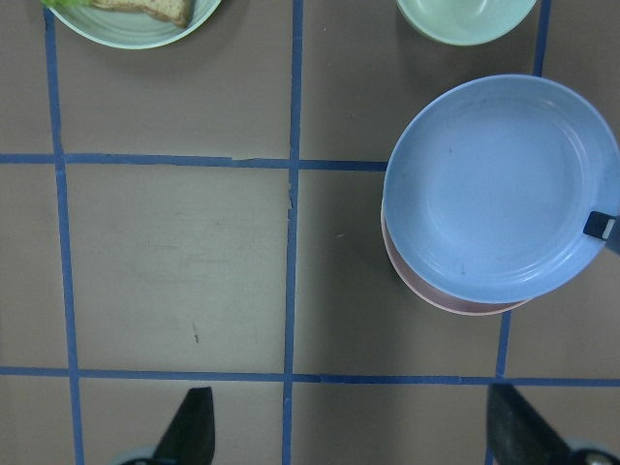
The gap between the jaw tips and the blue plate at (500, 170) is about 0.324 m.
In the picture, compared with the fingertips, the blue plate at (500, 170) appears higher.
